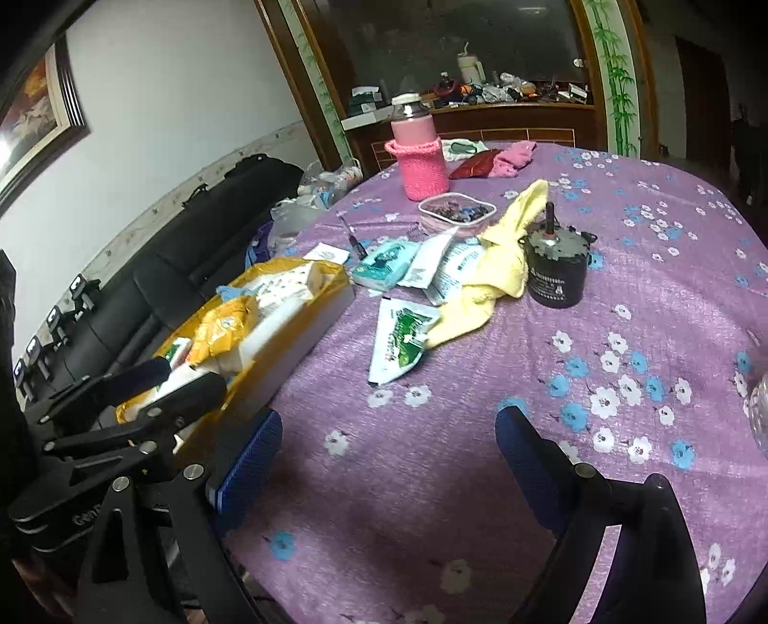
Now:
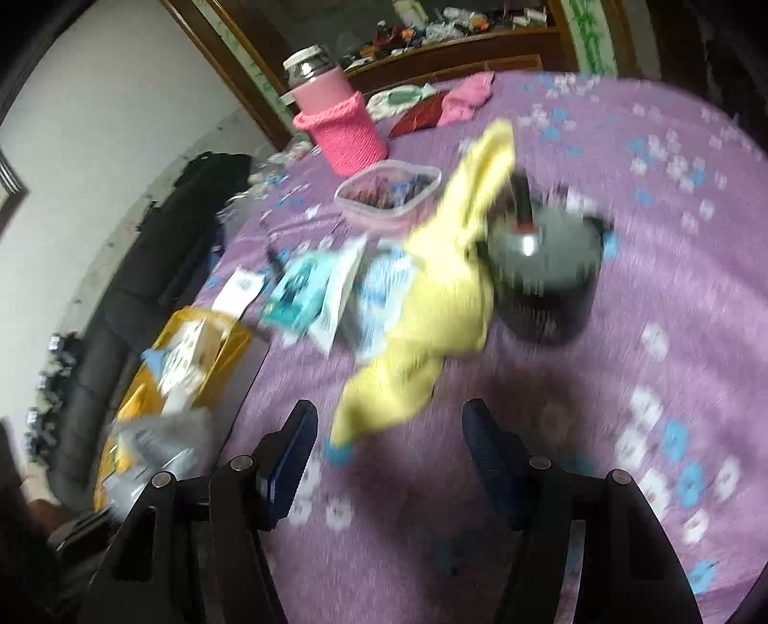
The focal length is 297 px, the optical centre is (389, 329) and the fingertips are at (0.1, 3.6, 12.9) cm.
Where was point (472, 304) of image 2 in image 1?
[518, 268]
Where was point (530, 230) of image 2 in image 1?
[552, 236]
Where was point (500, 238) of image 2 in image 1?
[536, 238]
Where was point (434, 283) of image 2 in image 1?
[497, 251]
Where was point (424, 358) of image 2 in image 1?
[486, 299]
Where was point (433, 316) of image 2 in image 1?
[496, 266]
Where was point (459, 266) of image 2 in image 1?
[511, 245]
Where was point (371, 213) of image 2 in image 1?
[446, 223]
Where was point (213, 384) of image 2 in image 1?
[317, 304]
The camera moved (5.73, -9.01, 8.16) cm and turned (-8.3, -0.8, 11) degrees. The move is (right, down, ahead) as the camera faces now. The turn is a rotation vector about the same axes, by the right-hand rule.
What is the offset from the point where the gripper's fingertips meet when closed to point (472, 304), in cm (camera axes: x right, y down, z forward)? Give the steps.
Same point in image 1: (518, 268)
Lens distortion: too large to triangulate
Depth ≈ 12.1 cm
Right of the camera = (x − centre x) × depth ÷ focal length = (472 − 389) × 12.1 ÷ 297 = 3.4 cm
Down from the camera = (y − centre y) × depth ÷ focal length = (304 − 329) × 12.1 ÷ 297 = -1.0 cm
Offset = (right, down, depth) − fingertips = (3.4, -1.0, 12.1) − (0.1, 3.6, 12.9) = (3.3, -4.6, -0.8) cm
Between the fingers? no
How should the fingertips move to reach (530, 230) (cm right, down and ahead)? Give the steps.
Same point in image 1: (552, 236)
Lens distortion: too large to triangulate
Depth ≈ 11.0 cm
Right of the camera ≈ 5.9 cm
Down from the camera ≈ -4.2 cm
Offset = (right, down, depth) − fingertips = (5.9, -4.2, 11.0) − (0.1, 3.6, 12.9) = (5.8, -7.8, -1.9) cm
Between the fingers? no
